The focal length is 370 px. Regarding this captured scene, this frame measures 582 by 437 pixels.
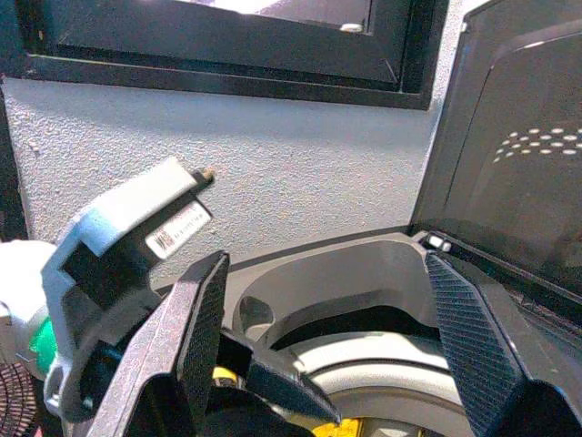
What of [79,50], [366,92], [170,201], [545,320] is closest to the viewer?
[170,201]

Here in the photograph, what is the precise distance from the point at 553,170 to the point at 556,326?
13.5 centimetres

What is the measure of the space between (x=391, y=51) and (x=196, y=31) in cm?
30.0

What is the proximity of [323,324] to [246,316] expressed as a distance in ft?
0.359

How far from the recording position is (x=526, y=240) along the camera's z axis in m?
0.343

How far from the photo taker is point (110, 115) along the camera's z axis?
402mm

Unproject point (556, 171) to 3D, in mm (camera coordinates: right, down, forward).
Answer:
(233, -38, 317)

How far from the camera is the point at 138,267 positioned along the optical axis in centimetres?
13.6

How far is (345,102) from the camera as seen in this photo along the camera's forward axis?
530 mm

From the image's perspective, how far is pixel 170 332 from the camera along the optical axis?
74 millimetres

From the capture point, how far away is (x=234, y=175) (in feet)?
1.614

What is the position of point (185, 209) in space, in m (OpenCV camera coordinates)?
(-0.040, -0.002, 0.136)

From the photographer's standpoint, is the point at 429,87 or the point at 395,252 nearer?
the point at 395,252

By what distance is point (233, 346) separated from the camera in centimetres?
17.5

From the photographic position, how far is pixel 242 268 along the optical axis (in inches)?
14.50

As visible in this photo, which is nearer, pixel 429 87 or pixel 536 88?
pixel 536 88

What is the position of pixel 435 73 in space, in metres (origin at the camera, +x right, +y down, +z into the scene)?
(0.224, -0.220, 0.563)

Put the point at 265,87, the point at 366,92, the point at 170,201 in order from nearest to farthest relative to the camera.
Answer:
the point at 170,201
the point at 265,87
the point at 366,92

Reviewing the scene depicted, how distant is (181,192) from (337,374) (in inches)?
12.88

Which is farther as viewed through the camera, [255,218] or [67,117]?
[255,218]

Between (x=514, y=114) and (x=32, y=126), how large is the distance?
47.8cm

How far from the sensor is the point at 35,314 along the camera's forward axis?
0.588 feet

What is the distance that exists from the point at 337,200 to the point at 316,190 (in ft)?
0.146
